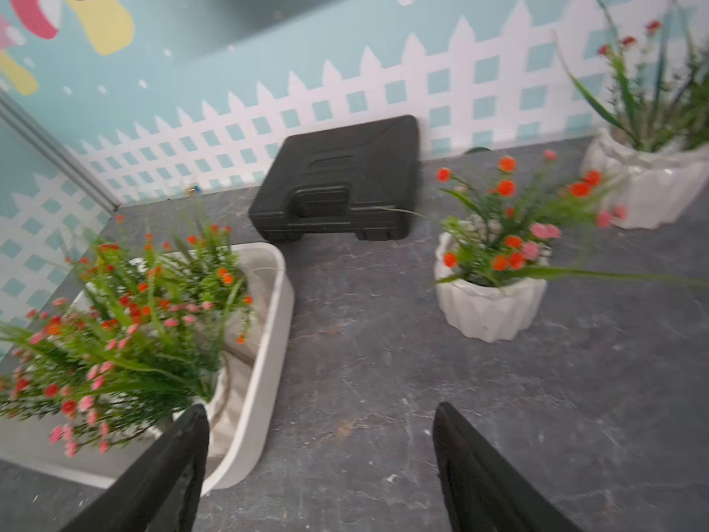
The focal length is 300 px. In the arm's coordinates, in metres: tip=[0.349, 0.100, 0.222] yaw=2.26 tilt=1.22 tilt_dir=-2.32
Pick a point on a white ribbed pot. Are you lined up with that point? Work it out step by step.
White ribbed pot: at (664, 178)
Spot straight below the gripper: (411, 502)
Offset right in the picture ≈ 0.265 m
Offset up in the picture ≈ 0.199 m
Picture right, in the arm's axes = (cos(yaw), sin(yaw)) = (cos(2.26), sin(2.26)) = (-0.636, 0.772)
Picture up, in the arm's axes = (-sin(yaw), cos(yaw)) = (-0.772, -0.636)
Move = offset right × picture right + offset up × picture up = 0.265 × (-0.636, 0.772) + 0.199 × (-0.772, -0.636) = (-0.322, 0.078) m
Target = tip + move = (0.349, 0.100) + (-0.322, 0.078) = (0.027, 0.178) m
Distance to move = √((-0.322)² + 0.078²) = 0.331 m
Lined up (within 0.02 m)? 0.331 ≥ 0.02, so no
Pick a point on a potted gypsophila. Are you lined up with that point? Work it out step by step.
Potted gypsophila: at (673, 120)
Spot straight below the gripper: (411, 502)
Offset right in the picture ≈ 0.279 m
Offset up in the picture ≈ 0.229 m
Picture right, in the arm's axes = (cos(yaw), sin(yaw)) = (cos(2.26), sin(2.26)) = (-0.636, 0.772)
Picture up, in the arm's axes = (-sin(yaw), cos(yaw)) = (-0.772, -0.636)
Move = offset right × picture right + offset up × picture up = 0.279 × (-0.636, 0.772) + 0.229 × (-0.772, -0.636) = (-0.354, 0.070) m
Target = tip + move = (0.349, 0.100) + (-0.354, 0.070) = (-0.005, 0.170) m
Distance to move = √((-0.354)² + 0.070²) = 0.361 m
Lined up (within 0.02 m)? 0.361 ≥ 0.02, so no
